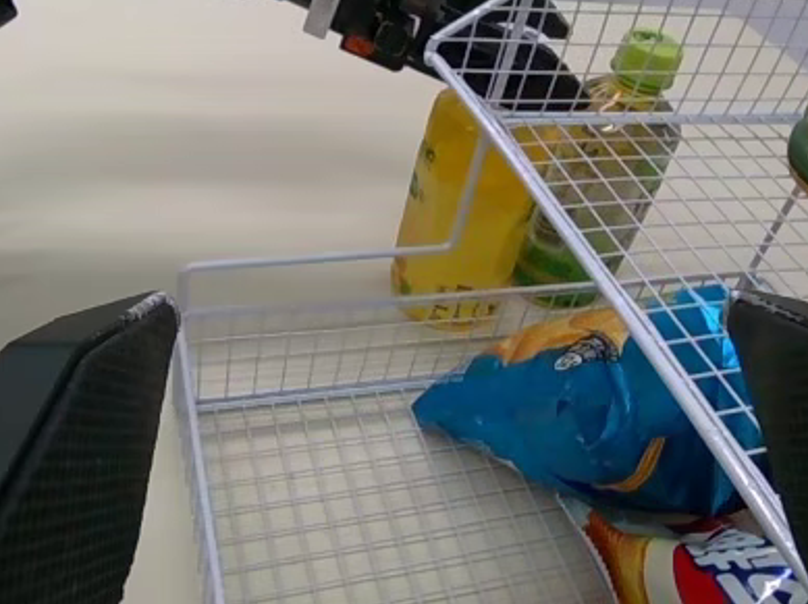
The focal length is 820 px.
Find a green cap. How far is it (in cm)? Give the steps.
Pixel: (647, 61)
Endpoints: (633, 88), (661, 32)
Apparent size = √((661 - 633)² + (88 - 32)²) = 63 px
Physical size ≈ 2.8 cm
Distance from the camera = focal length · physical size / apparent size = 820 · 2.8 / 63 = 36.4 cm
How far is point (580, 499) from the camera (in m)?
0.307
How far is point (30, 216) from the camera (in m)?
0.423
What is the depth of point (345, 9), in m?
0.318
